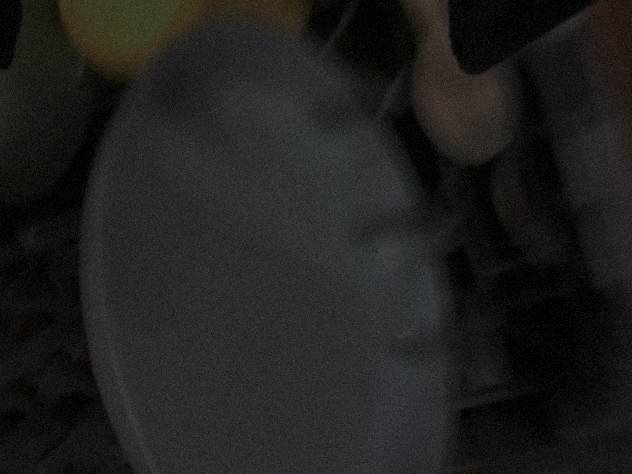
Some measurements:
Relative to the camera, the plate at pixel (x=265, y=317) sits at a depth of 19.4 centimetres.
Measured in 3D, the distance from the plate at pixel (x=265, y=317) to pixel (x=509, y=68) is 15.2 centimetres.
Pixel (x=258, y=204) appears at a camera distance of 20.3 centimetres.
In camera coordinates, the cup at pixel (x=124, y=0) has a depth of 19.4 centimetres.
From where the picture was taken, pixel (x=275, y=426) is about 18.3 centimetres away.
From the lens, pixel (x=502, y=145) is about 26.1 centimetres away.
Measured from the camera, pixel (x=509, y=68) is 26.5 centimetres away.
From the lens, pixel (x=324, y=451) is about 19.7 centimetres away.
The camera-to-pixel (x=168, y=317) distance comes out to 15.8 centimetres.
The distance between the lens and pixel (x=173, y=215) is 16.9 centimetres.
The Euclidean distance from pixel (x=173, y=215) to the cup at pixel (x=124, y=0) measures 7.9 centimetres.
